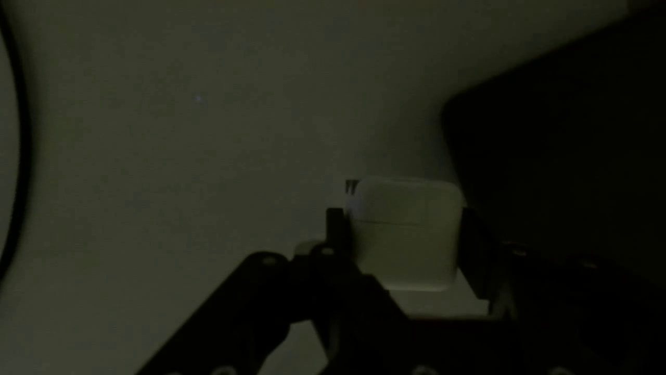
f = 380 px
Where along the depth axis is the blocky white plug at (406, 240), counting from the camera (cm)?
14.6 cm
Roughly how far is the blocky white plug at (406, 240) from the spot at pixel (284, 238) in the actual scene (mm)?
66 mm
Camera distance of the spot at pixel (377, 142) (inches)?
7.4 in
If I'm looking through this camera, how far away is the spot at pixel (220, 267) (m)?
0.182 m
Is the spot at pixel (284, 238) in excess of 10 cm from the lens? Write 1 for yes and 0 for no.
1
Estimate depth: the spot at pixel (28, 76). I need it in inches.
5.8 in
